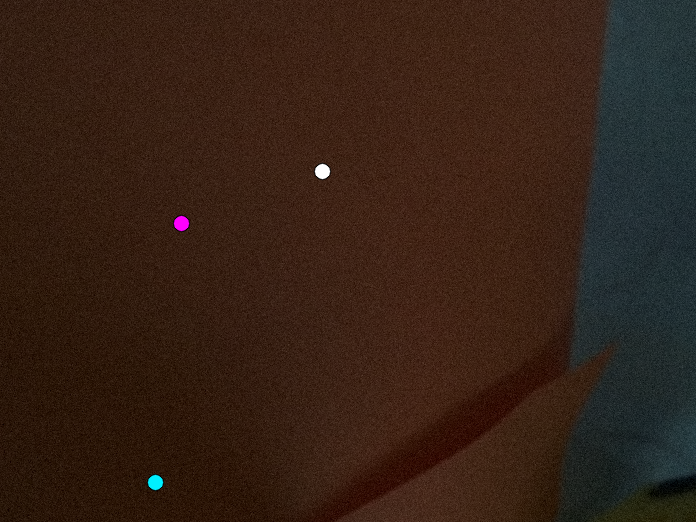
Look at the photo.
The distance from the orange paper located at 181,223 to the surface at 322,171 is two centimetres.
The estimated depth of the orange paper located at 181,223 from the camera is seven centimetres.
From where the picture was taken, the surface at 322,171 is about eight centimetres away.
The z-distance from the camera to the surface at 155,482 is seven centimetres.
